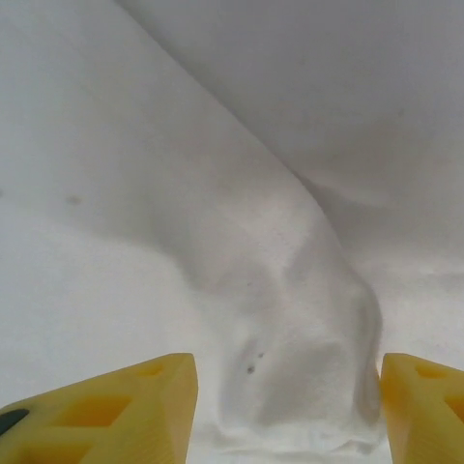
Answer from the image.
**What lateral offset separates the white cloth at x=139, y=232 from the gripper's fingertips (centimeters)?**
left 4.6

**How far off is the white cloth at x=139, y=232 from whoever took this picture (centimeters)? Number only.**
11.6

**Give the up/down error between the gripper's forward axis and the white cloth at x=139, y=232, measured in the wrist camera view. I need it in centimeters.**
up 2.2

